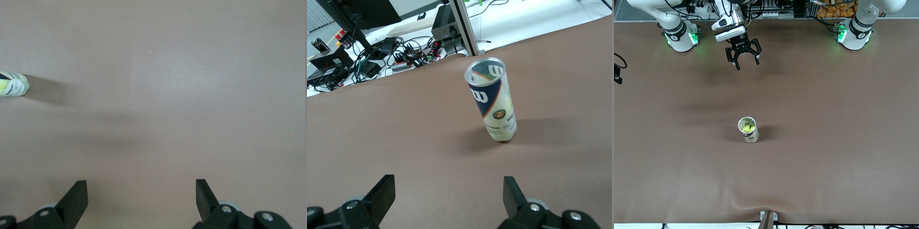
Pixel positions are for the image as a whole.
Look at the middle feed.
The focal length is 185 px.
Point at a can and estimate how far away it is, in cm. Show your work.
Position in the image: (495, 109)
Edges: (476, 103), (510, 96)
Apparent size = √((510 - 476)² + (103 - 96)²) = 35 px
Real size ≈ 7.1 cm
Distance from the camera = focal length × real size / apparent size = 185 × 7.1 / 35 = 37.5 cm
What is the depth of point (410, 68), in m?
0.888
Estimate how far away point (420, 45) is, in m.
0.986
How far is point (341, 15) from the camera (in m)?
0.966
